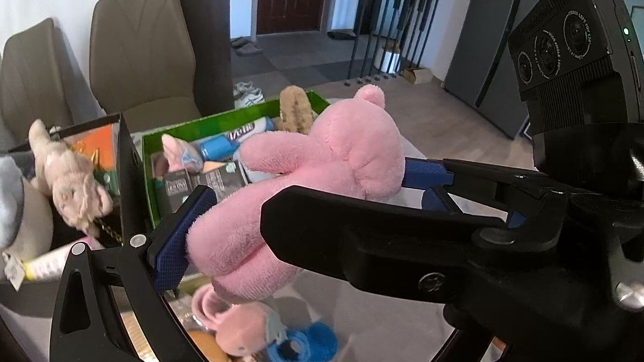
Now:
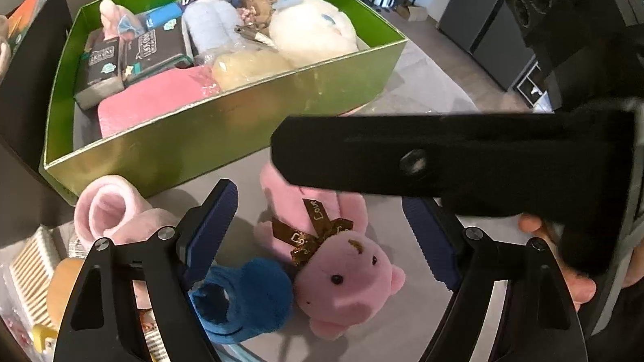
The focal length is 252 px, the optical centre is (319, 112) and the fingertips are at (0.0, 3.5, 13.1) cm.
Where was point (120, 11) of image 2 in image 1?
[181, 145]
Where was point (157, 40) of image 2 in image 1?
[222, 179]
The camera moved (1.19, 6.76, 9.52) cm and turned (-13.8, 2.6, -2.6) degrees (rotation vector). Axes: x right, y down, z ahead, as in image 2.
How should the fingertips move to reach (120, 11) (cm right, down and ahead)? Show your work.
In image 1: (181, 145)
Lens distortion: too large to triangulate
Depth by eye: about 17.6 cm
Right of the camera: about -19.9 cm
Down from the camera: about -10.1 cm
Offset = (right, down, depth) - fingertips = (-19.9, -10.1, 17.6) - (0.0, 3.5, 13.1) = (-19.9, -13.6, 4.5) cm
If I closed now, would that point be between the fingertips? no
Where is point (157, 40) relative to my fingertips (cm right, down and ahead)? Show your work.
In image 1: (222, 179)
Lens distortion: too large to triangulate
Depth by eye: about 17.3 cm
Right of the camera: about -13.7 cm
Down from the camera: about -6.1 cm
Offset = (right, down, depth) - fingertips = (-13.7, -6.1, 17.3) - (0.0, 3.5, 13.1) = (-13.7, -9.6, 4.2) cm
If I closed now, would that point be between the fingertips? no
